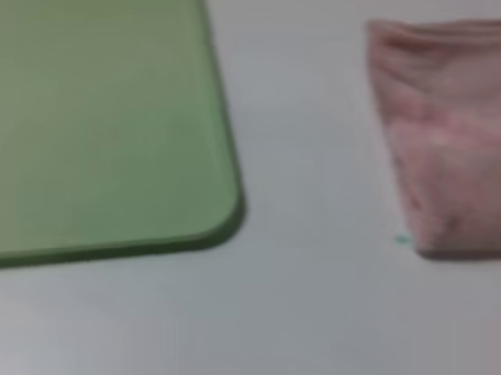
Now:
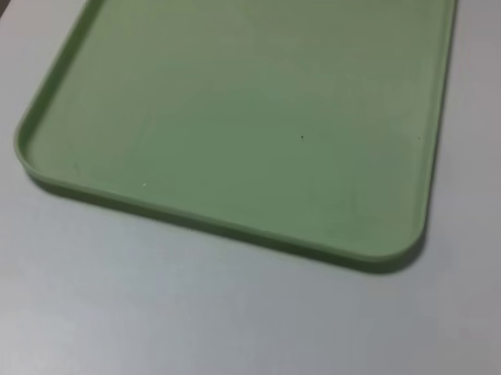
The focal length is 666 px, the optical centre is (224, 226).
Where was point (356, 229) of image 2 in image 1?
[176, 213]
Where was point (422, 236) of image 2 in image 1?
[238, 198]
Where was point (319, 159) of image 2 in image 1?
[120, 158]
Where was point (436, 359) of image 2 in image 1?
[285, 306]
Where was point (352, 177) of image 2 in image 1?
[156, 164]
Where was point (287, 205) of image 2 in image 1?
[103, 212]
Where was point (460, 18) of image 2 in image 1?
out of view
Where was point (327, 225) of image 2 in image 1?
[148, 218]
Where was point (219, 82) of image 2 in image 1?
out of view
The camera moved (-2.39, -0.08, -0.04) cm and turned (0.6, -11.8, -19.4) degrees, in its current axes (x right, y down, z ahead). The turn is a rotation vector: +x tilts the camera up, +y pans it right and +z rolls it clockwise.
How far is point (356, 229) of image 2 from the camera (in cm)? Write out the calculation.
Same point in image 1: (176, 213)
Lens distortion: small
Corrected for the turn = (176, 213) rotated by (-0.6, 11.8, 19.4) degrees = (317, 228)
Parallax in x = 317 - 356 = -39 px
Pixels from centre = 317 - 224 = 93 px
Depth = (focal length · move right - pixels from centre · move ahead) / parallax = (666 · (-2.39) - 93 · (-0.04)) / (-39) = (-1591.74 - (-3.72)) / (-39) = -1588.02 / (-39) = 40.7 cm
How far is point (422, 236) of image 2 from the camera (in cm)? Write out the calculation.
Same point in image 1: (238, 198)
Lens distortion: small
Corrected for the turn = (238, 198) rotated by (-0.6, 11.8, 19.4) degrees = (383, 234)
Parallax in x = 383 - 422 = -39 px
Pixels from centre = 383 - 224 = 159 px
Depth = (focal length · move right - pixels from centre · move ahead) / parallax = (666 · (-2.39) - 159 · (-0.04)) / (-39) = (-1591.74 - (-6.36)) / (-39) = -1585.38 / (-39) = 40.7 cm
